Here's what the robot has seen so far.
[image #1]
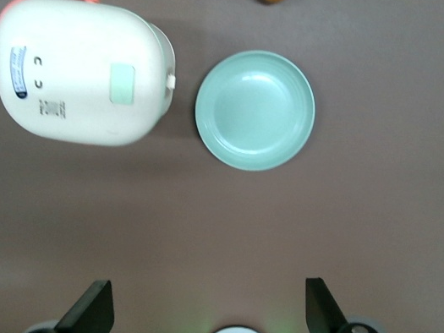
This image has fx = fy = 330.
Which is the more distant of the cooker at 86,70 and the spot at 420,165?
spot at 420,165
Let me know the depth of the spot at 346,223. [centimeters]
62.0
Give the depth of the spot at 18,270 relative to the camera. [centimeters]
66.9
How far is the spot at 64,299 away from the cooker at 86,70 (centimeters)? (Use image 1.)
53.5
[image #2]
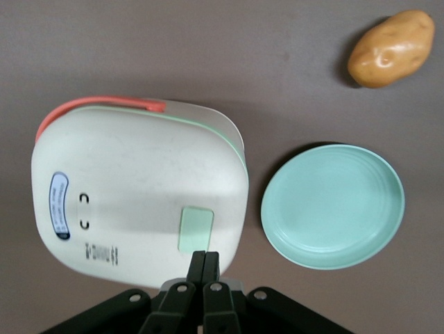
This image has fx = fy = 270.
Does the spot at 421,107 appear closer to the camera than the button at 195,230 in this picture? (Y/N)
N.
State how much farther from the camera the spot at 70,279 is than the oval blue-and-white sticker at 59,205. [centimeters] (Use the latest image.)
26.7
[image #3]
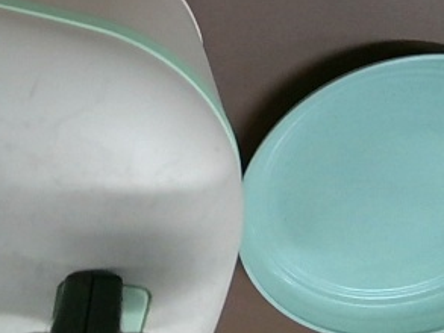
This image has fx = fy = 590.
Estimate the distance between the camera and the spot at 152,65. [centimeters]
15.5
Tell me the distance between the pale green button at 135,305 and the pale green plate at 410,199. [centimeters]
25.4
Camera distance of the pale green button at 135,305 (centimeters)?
16.2
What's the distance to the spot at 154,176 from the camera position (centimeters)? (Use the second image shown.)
20.5
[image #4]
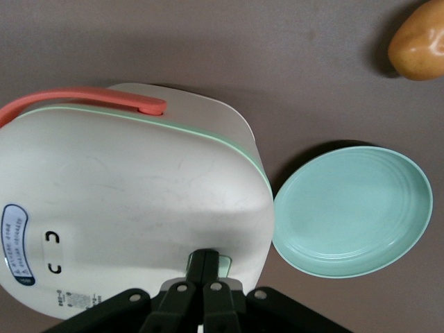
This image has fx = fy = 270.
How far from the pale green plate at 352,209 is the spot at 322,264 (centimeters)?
9.2
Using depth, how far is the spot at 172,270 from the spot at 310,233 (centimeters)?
25.5
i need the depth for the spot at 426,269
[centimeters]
39.1
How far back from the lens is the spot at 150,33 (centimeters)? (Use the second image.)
34.5
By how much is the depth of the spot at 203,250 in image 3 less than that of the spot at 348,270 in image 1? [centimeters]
48.8
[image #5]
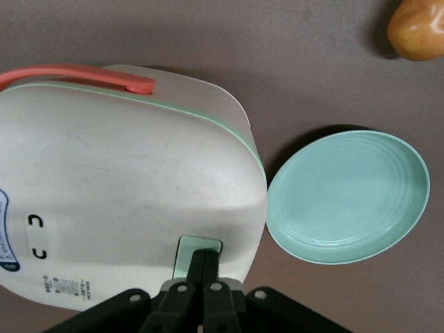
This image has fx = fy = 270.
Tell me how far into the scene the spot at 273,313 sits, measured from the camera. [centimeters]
9.0
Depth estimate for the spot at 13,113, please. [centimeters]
13.2
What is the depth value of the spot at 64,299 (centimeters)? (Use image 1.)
69.0
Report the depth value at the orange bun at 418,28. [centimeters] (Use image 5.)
22.2
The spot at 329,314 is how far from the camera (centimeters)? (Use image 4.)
43.7
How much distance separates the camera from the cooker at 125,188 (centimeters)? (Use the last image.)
13.8
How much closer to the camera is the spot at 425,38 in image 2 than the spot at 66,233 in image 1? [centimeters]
36.2
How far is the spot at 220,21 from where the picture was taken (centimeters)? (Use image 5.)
26.6
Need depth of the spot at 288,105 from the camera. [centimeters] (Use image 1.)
55.0
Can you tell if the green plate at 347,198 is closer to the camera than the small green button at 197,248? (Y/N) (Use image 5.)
N.
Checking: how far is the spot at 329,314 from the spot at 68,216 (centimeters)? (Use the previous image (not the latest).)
44.5
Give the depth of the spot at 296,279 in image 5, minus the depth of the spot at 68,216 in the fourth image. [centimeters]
27.3
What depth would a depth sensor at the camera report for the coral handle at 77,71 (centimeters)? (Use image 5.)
15.1
